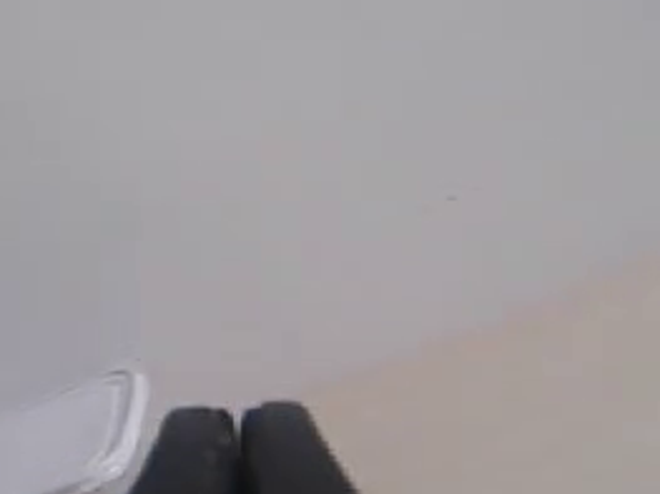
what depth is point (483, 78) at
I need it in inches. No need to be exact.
28
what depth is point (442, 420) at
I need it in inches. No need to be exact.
27
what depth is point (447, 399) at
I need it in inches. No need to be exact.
27
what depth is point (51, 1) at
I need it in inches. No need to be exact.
26
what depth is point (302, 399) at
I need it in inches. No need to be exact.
30
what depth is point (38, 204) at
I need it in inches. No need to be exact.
27
